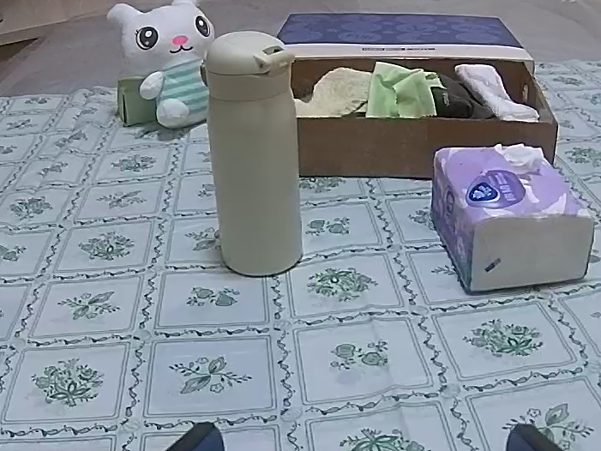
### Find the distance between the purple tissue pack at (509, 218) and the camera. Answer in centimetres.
It's roughly 45.2 cm from the lens.

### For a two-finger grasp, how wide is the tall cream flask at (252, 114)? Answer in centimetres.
It's about 6.4 cm across.

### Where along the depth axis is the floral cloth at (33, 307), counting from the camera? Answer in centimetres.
Maybe 46.2 cm.

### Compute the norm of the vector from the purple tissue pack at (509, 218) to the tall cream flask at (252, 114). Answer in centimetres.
They're about 19.7 cm apart.

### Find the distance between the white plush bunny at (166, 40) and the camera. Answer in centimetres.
Somewhere near 70.3 cm.

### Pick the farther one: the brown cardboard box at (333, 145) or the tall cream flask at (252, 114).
The brown cardboard box is the more distant one.

